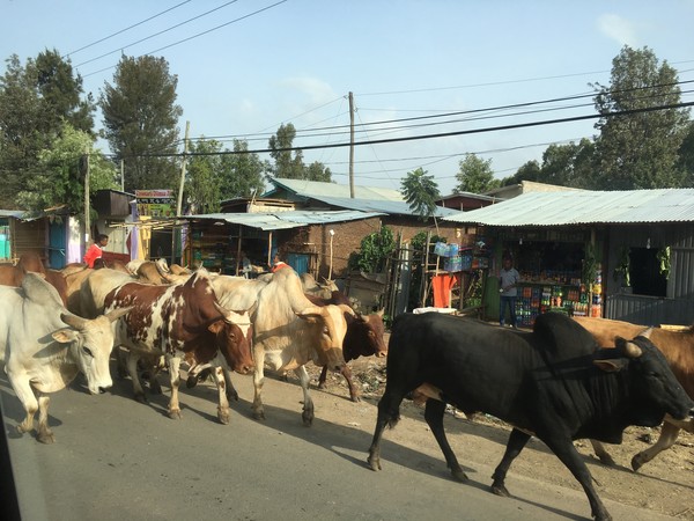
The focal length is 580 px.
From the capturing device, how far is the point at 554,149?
131 feet

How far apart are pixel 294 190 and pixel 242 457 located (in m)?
20.8

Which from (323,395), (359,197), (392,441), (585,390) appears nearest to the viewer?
(585,390)

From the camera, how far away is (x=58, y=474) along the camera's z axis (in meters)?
4.77

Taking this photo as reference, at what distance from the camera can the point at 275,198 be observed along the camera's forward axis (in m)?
27.0

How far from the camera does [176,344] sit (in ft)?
22.8

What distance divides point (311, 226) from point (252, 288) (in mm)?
10666

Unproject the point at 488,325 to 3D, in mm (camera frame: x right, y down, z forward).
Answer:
(1293, 597, 5258)

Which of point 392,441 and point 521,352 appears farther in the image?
point 392,441

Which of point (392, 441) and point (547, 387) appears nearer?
point (547, 387)

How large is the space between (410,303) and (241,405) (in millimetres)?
8620

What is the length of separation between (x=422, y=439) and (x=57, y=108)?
1443 inches

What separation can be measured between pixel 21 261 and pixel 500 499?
7.01 meters

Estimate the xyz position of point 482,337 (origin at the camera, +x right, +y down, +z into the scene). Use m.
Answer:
(1.18, 0.67, 5.00)

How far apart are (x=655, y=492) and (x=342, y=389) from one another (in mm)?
4477

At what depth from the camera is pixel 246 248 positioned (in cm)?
2120

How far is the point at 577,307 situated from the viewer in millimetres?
13398

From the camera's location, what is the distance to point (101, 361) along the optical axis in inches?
217

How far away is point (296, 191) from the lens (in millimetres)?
25531

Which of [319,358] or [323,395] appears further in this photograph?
[323,395]

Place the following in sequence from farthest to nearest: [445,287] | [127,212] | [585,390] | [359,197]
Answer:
1. [359,197]
2. [127,212]
3. [445,287]
4. [585,390]

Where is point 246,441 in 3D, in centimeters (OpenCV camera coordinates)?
(-103, 186, 590)

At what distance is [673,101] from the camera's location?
32844 millimetres
